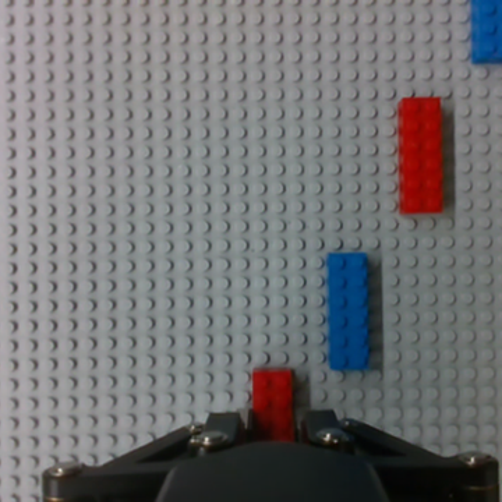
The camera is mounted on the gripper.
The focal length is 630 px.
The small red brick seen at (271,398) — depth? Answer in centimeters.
Measured from the camera, the small red brick seen at (271,398) is 25.4 cm away.
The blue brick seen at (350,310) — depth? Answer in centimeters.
Measured from the camera, the blue brick seen at (350,310) is 25.5 cm away.
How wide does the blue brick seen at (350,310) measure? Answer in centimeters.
The estimated width of the blue brick seen at (350,310) is 1.6 cm.
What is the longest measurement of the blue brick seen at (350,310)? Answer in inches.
From one end to the other, the blue brick seen at (350,310) is roughly 1.9 in.
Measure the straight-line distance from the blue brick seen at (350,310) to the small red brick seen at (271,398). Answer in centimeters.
A straight line from the blue brick seen at (350,310) to the small red brick seen at (271,398) would be 4.8 cm long.
